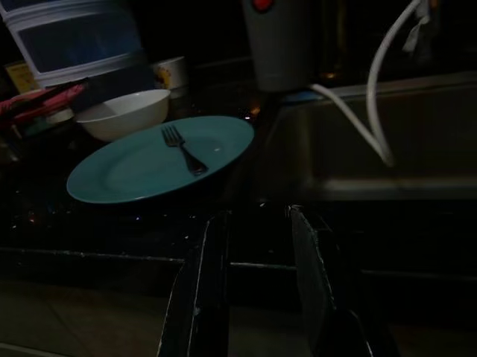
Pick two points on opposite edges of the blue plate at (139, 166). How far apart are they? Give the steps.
Real size ≈ 18.7 cm
Opposite edges: (67, 190), (252, 129)
Apparent size = √((252 − 67)² + (190 − 129)²) = 195 px
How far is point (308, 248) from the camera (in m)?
0.083
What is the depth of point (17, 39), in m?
0.564
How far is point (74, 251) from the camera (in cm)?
22.2
